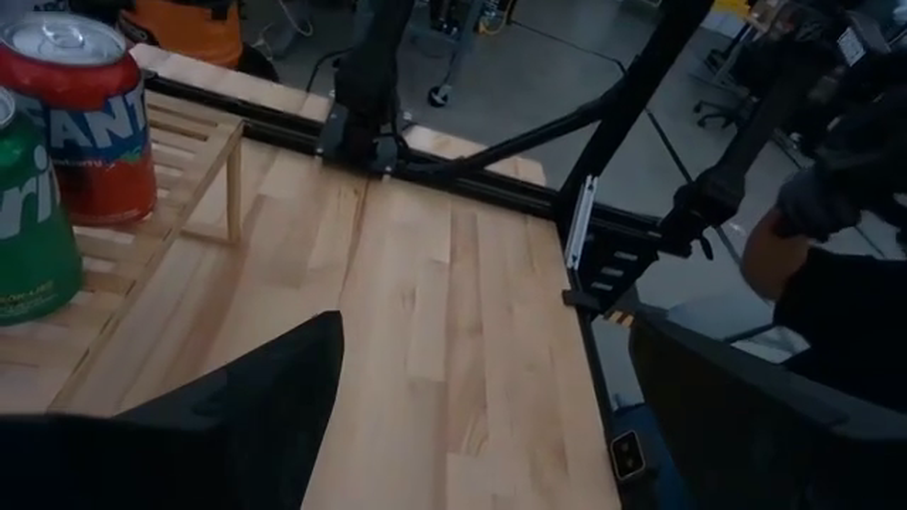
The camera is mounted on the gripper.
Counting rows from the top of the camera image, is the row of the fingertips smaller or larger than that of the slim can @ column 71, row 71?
The row number is larger for the fingertips.
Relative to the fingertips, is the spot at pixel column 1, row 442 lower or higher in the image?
In the image, the spot at pixel column 1, row 442 appears lower than the fingertips.
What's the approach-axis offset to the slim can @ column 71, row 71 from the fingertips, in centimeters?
That'd be 16.5 cm.
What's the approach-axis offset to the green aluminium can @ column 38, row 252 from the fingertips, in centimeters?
That'd be 12.2 cm.
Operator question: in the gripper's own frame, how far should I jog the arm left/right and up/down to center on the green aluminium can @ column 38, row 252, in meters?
The alignment correction needed for the green aluminium can @ column 38, row 252 in the tool frame is 0.224 m left and 0.020 m down.
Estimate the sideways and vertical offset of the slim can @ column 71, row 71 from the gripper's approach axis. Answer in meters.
To line the gripper up with the slim can @ column 71, row 71 in its own frame, it should move 0.216 m left and 0.067 m up.
